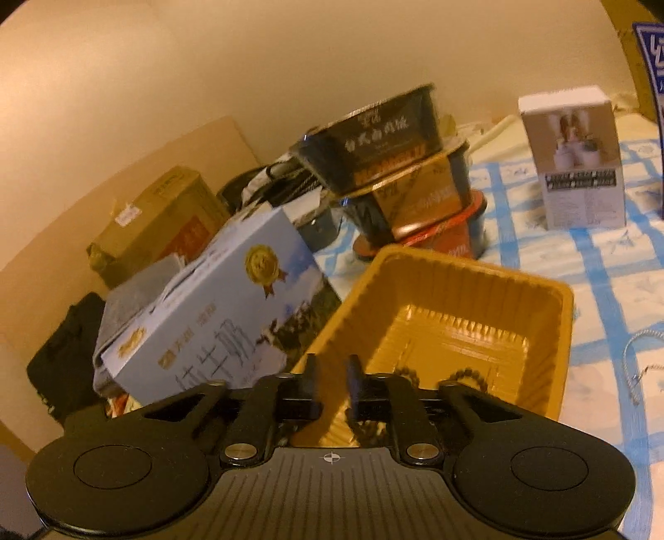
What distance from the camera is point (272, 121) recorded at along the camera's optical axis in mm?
1257

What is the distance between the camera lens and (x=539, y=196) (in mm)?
448

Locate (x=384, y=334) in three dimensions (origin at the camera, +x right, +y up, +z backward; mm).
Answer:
(57, -51, -332)

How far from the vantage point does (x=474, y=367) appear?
0.276 meters

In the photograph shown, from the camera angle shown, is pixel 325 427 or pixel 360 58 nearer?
pixel 325 427

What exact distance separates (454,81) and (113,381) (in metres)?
1.309

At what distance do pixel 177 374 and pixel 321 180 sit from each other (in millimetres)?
284

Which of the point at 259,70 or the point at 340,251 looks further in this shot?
the point at 259,70

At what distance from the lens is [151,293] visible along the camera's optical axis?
44.5 centimetres

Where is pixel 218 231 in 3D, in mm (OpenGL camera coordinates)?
(-357, 176, -925)

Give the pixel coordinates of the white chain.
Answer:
(626,365)

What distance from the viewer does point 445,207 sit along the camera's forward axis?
37.4 cm

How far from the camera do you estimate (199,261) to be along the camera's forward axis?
0.359 m

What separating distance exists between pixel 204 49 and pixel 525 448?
168.2cm

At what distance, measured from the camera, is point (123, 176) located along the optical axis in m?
0.874

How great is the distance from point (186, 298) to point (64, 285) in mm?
757

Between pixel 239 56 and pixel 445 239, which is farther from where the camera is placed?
pixel 239 56

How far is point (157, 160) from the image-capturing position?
993 mm
